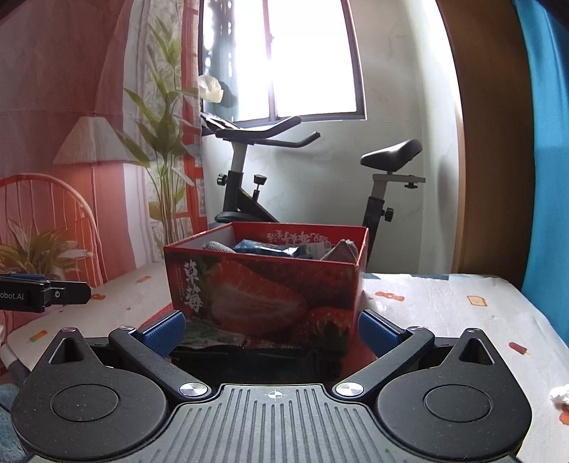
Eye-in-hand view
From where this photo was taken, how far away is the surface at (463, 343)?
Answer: Somewhere near 7.4 cm.
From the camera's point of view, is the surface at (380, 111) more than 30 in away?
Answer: Yep.
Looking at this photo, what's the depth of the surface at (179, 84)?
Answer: That's 78.2 cm.
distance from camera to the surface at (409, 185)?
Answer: Approximately 86.2 cm.
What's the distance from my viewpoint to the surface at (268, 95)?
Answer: 132.9 cm, roughly.
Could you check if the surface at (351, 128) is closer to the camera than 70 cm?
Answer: Nope.
